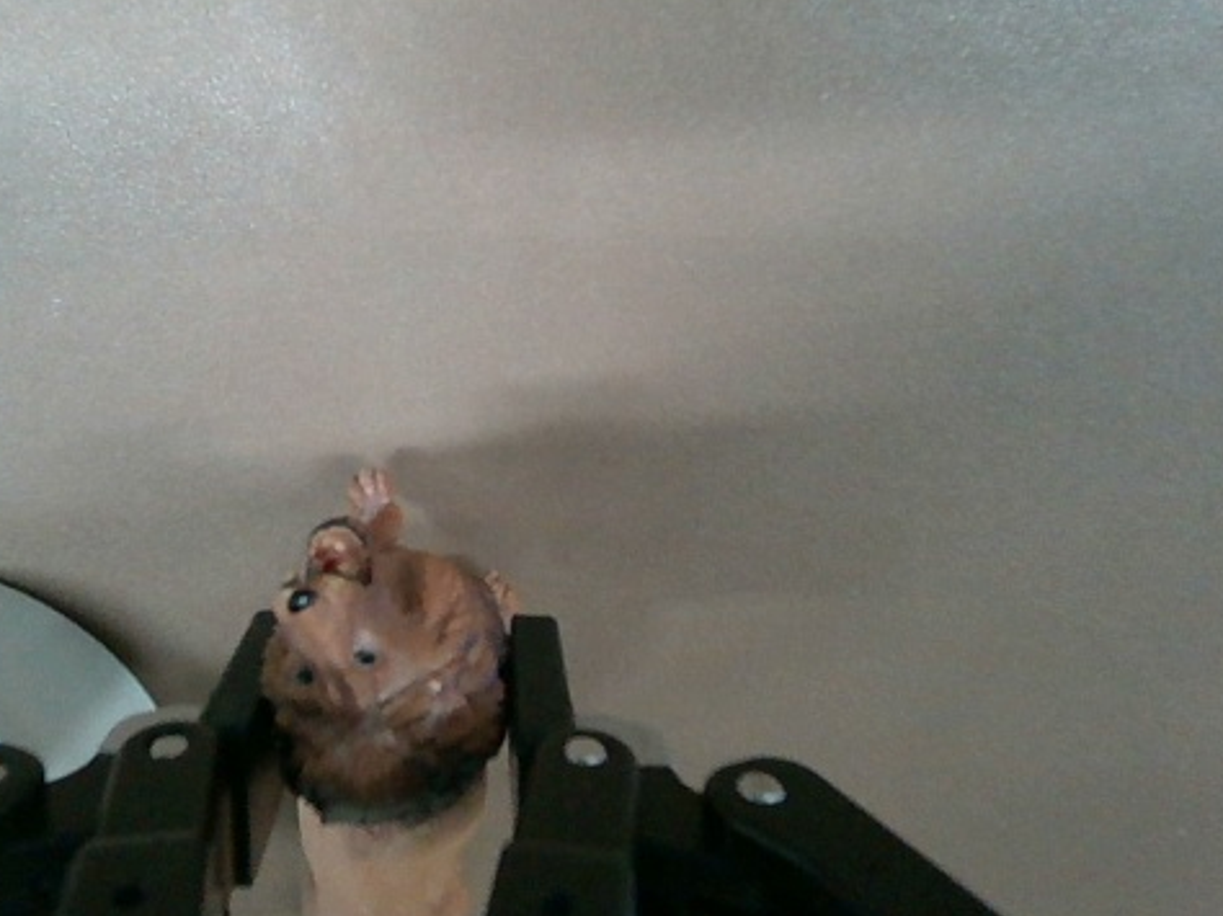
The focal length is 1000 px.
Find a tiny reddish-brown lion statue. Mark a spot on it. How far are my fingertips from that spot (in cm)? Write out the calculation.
Where the fingertips would meet: at (402, 711), depth ≈ 16.4 cm
Tiny reddish-brown lion statue: at (385, 679), depth ≈ 12.0 cm
Ahead = object depth - fingertip depth = 12.0 - 16.4 = -4.4 cm
Right of the fingertips ≈ 0.1 cm
Down from the fingertips ≈ -2.1 cm
Total distance = √(ahead² + right² + down²) = √((-4.4)² + 0.1² + (-2.1)²) = 4.9 cm
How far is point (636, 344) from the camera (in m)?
0.189
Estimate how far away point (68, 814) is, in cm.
11.1
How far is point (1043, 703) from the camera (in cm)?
20.2
